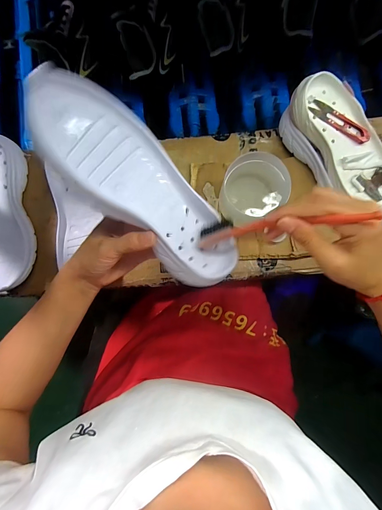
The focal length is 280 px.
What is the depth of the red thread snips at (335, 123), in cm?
42.1
